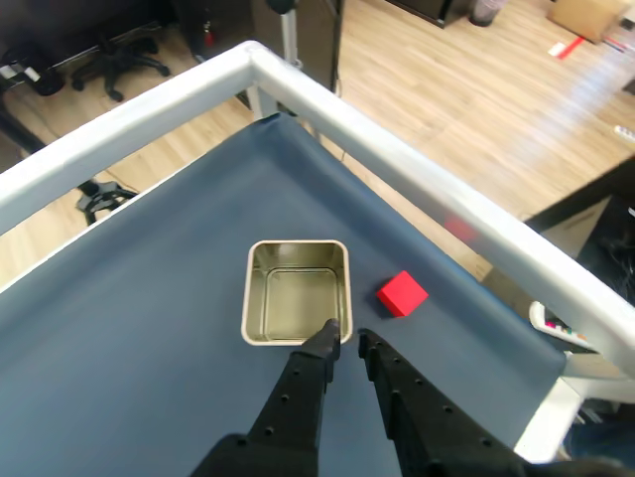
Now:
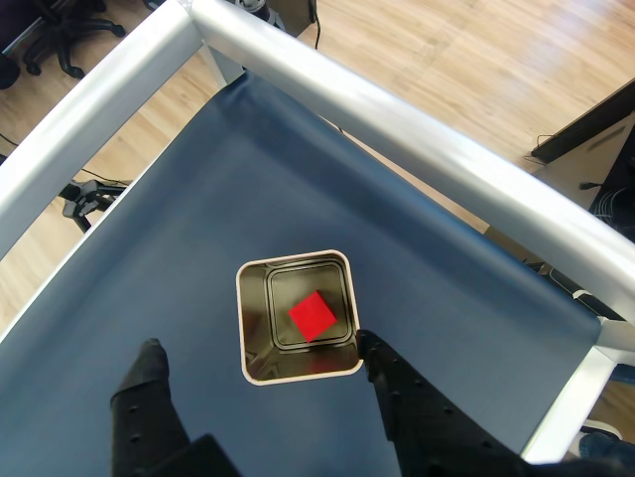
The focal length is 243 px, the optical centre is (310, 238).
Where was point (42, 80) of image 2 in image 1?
[82, 96]
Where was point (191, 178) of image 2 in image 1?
[219, 183]
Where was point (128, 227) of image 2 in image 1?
[152, 214]
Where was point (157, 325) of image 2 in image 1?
[155, 307]
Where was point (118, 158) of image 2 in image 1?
[134, 172]
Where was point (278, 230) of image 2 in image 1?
[285, 236]
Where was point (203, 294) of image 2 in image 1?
[207, 284]
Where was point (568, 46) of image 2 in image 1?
[546, 144]
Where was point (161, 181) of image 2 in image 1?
[191, 181]
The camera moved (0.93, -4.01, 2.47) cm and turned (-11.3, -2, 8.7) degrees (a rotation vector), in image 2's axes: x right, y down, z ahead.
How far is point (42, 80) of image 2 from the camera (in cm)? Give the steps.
Same point in image 1: (82, 96)
Lens distortion: too large to triangulate
Depth by eye ≈ 109.8 cm
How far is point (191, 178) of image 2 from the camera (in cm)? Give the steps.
Same point in image 1: (219, 183)
Lens distortion: small
With the camera's turn undone = (219, 183) rotated by (11.3, 2, -8.7) degrees = (212, 146)
Disparity in y = 146 − 178 = -32 px
Pixels from centre = 146 − 238 = -92 px
Depth = (focal length × move down − pixels from centre × move ahead) / disparity = (243 × (-4.01) − (-92) × 2.47) / (-32) = (-974.43 − (-227.24)) / (-32) = -747.19 / (-32) = 23.3 cm
